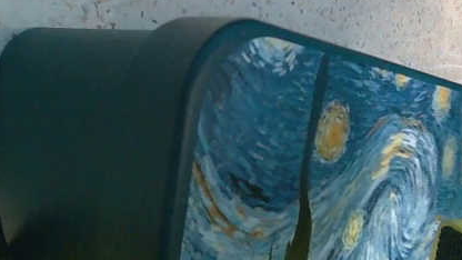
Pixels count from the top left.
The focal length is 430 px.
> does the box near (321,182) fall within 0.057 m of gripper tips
yep
